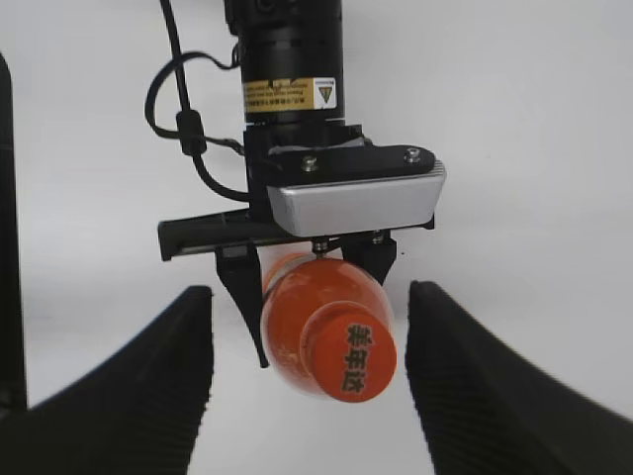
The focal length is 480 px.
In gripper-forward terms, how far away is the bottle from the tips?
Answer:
I'd say 36mm.
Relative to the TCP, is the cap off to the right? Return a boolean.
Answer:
True
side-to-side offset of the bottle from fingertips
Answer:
For the bottle: 6mm to the right.
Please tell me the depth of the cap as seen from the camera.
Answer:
About 156mm.
